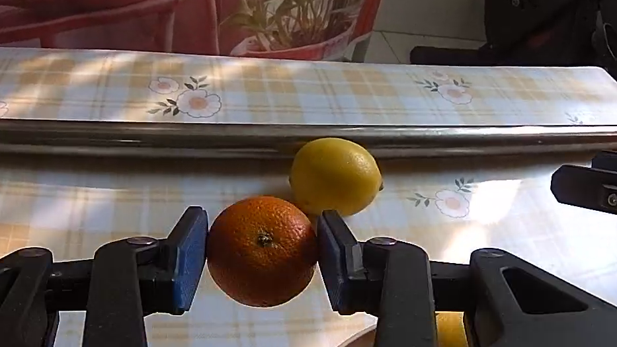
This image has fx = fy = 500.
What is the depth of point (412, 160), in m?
0.403
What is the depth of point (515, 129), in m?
0.409
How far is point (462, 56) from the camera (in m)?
1.487
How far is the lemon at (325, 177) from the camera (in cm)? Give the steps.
True size ≈ 6.4 cm
Edge pixels: (289, 177), (381, 177)
Size in pixels = 381 - 289 = 92 px
Distance = focal length · true size / size in pixels = 500 · 6.4 / 92 = 34.8 cm
